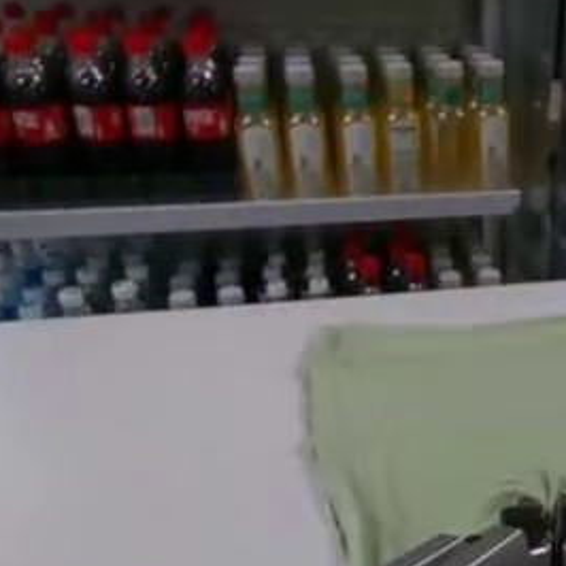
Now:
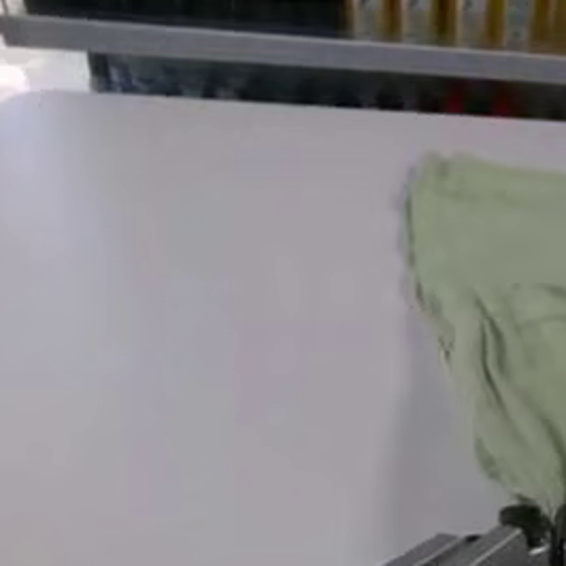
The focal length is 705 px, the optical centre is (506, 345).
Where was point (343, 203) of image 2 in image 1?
[255, 413]
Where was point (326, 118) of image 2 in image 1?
[232, 318]
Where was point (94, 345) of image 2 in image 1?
out of view
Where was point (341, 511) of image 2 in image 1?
out of view
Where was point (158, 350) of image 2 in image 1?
out of view
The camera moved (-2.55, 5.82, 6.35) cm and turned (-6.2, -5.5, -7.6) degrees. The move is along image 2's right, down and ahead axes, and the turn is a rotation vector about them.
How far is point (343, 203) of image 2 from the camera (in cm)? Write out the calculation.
Same point in image 1: (255, 413)
Lens distortion: small
With the camera's turn undone = (255, 413) rotated by (6.2, 5.5, 7.6) degrees = (328, 307)
Shift in y = 307 - 203 = 104 px
Pixels from centre = 307 - 345 = -38 px
Depth = (focal length * move down - pixels from centre * move ahead) / shift = (705 * 5.82 - (-38) * 6.35) / 104 = (4103.1 - (-241.3)) / 104 = 4344.4 / 104 = 41.8 cm
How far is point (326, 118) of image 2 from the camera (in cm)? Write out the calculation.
Same point in image 1: (232, 318)
Lens distortion: small
With the camera's turn undone = (232, 318) rotated by (6.2, 5.5, 7.6) degrees = (315, 212)
Shift in y = 212 - 118 = 94 px
Pixels from centre = 212 - 345 = -133 px
Depth = (focal length * move down - pixels from centre * move ahead) / shift = (705 * 5.82 - (-133) * 6.35) / 94 = (4103.1 - (-844.55)) / 94 = 4947.65 / 94 = 52.6 cm
